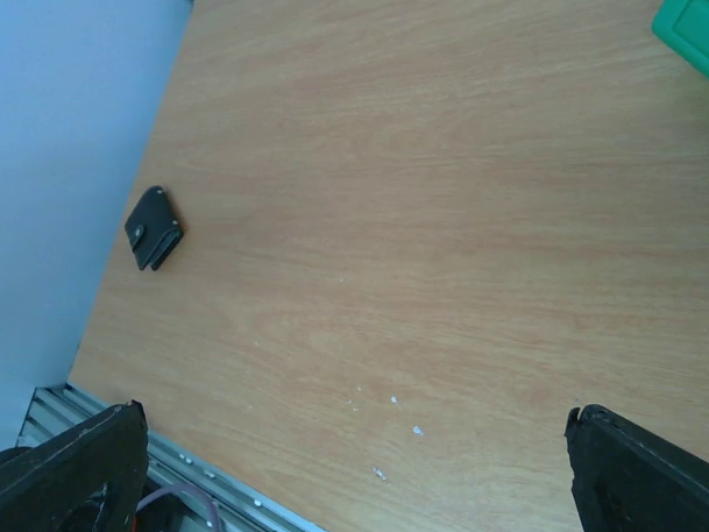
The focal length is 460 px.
The 3D distance between the surface at column 260, row 233 and the surface at column 678, row 259 comes to 37.5 cm.
The 3D distance between the surface at column 171, row 104 and the card holder at column 154, row 227 comes to 22.9 cm.
The 3D distance between the surface at column 700, row 441 and the surface at column 295, row 40 comes to 55.8 cm.
The 3D distance between the surface at column 503, row 516 and the surface at column 96, row 141 comes to 76.1 cm.
